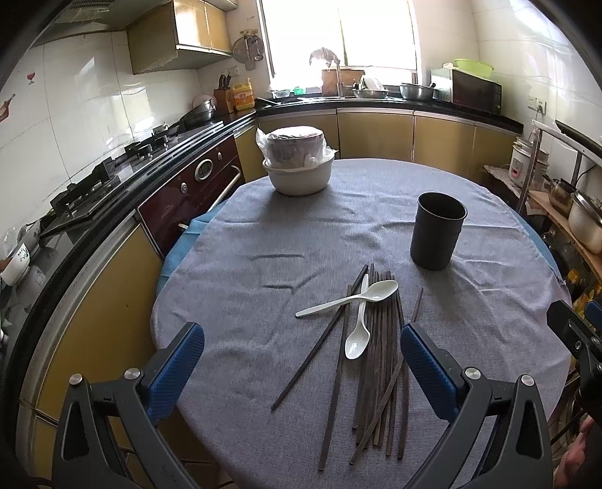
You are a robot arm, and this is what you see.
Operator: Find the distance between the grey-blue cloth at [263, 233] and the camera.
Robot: The grey-blue cloth at [263, 233] sits about 0.457 m away.
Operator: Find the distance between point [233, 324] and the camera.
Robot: Point [233, 324] sits about 0.307 m away.
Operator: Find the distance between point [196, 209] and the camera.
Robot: Point [196, 209] sits about 0.584 m away.
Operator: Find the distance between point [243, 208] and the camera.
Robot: Point [243, 208] sits about 0.550 m away.
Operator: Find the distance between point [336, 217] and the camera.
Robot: Point [336, 217] sits about 0.467 m away.
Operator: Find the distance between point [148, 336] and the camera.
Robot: Point [148, 336] sits about 0.381 m away.
